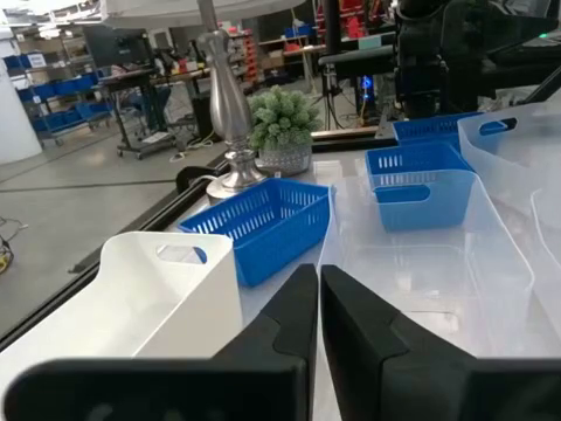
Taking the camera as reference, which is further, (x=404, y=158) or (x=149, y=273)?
(x=404, y=158)

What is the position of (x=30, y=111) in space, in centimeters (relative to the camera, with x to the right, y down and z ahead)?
(-297.7, -117.9, 451.0)

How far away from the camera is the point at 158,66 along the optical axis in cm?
375.9

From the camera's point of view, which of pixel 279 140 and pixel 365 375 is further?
pixel 279 140

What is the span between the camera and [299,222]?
1.441 feet

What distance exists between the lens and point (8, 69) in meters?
4.33

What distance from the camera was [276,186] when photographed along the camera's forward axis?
0.52 m

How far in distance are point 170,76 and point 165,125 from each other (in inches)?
25.50

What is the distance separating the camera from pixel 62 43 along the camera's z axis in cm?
450.3

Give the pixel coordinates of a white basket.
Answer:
(158, 281)

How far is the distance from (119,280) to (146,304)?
3.8cm

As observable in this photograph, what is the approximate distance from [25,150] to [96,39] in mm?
1874

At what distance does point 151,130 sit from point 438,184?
4334 mm

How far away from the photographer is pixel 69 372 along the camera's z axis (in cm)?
3.4

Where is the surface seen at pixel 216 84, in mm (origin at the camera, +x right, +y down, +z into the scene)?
(-89, -176, 531)

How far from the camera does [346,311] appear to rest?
0.07 m

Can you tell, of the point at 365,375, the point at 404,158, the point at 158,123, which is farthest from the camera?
the point at 158,123

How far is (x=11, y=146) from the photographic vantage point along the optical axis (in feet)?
14.71
